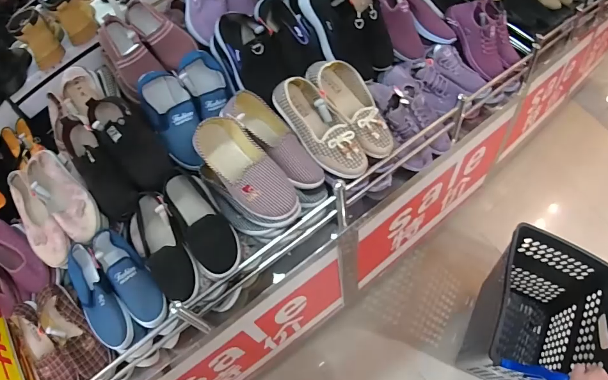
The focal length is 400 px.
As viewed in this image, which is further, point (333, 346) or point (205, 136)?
point (333, 346)

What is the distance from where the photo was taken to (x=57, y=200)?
2.293 feet

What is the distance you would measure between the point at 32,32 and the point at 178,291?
733mm

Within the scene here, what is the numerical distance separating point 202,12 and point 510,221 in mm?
1731

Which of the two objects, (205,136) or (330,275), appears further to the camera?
(330,275)

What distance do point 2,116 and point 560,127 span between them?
97.59 inches

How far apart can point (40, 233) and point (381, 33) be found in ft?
2.83

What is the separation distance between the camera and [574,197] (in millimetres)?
1892

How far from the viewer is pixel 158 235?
2.303 ft

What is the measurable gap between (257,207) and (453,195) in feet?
2.75

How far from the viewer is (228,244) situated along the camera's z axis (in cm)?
70.8

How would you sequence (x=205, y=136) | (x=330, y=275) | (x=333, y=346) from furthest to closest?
(x=333, y=346)
(x=330, y=275)
(x=205, y=136)

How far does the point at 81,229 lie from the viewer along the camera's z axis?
2.323 feet

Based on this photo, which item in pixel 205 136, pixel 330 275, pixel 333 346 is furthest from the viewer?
pixel 333 346

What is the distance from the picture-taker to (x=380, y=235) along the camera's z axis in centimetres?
103.5

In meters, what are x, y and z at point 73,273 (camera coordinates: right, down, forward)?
(-0.465, 0.152, 0.684)

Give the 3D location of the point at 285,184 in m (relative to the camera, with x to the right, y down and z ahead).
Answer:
(-0.033, -0.009, 0.695)

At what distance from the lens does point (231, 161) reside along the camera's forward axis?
0.71 m

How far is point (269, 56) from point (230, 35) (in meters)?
0.10

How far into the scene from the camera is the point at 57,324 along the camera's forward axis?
646 millimetres

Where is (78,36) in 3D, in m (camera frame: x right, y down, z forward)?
(-0.555, -0.418, 0.834)

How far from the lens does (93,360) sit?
0.65 meters

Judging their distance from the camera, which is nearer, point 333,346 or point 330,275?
point 330,275
